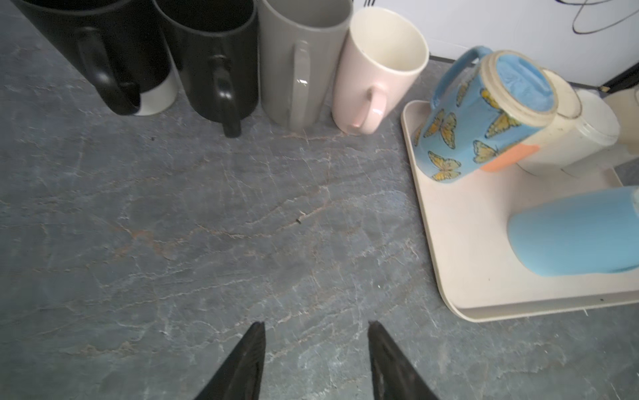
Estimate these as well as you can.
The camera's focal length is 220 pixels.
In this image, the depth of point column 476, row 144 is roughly 22.7cm.
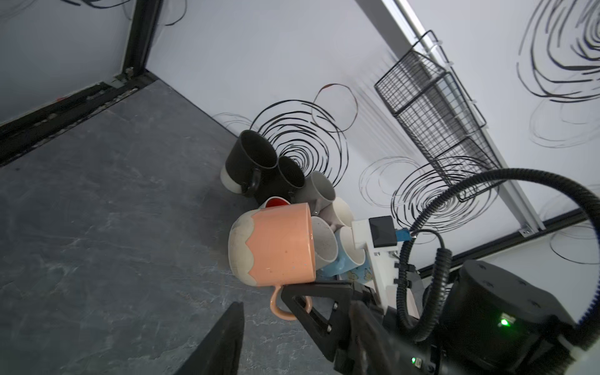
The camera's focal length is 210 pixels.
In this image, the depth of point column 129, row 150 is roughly 34.3cm.
